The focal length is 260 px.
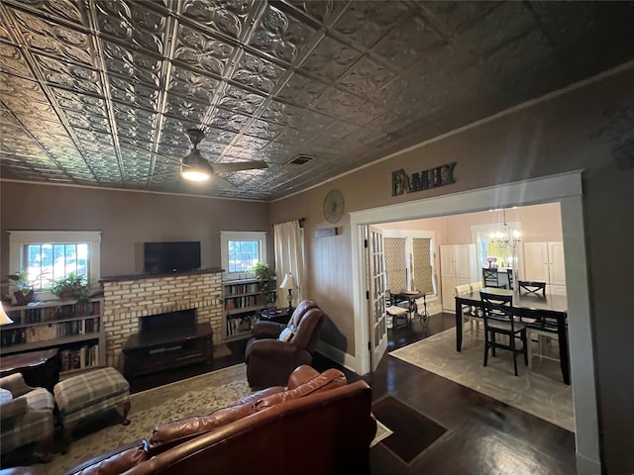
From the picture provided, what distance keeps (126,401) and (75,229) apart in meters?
2.88

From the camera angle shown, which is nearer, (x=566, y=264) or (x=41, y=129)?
(x=566, y=264)

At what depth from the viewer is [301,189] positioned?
15.3ft

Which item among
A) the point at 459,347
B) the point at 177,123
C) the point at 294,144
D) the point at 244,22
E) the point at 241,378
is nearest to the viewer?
the point at 244,22

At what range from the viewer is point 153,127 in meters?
2.22

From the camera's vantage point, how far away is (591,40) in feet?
4.49

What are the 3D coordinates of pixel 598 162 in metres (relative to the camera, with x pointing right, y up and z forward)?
(1.87, 0.50, 1.70)

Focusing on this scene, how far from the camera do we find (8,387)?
2.31 metres

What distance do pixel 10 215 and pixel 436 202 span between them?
558 centimetres

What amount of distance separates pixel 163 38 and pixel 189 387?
3602 mm

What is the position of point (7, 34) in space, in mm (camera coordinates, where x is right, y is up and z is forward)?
(-1479, 972, 1222)

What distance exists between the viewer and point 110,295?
3.88 m

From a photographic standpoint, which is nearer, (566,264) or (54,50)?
(54,50)

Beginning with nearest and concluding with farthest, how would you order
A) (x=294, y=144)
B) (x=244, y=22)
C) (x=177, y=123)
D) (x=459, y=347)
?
1. (x=244, y=22)
2. (x=177, y=123)
3. (x=294, y=144)
4. (x=459, y=347)

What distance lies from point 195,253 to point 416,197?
3.94 m

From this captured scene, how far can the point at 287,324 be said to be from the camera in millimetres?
4113

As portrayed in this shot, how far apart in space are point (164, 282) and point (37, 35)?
12.3 ft

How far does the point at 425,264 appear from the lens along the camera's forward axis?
662 centimetres

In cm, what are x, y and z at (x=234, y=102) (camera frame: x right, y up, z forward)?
(-61, 99, 187)

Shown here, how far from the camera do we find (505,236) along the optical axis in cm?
576

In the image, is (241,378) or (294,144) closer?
(294,144)

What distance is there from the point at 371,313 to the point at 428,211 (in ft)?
5.58

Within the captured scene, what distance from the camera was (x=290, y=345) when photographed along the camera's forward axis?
121 inches
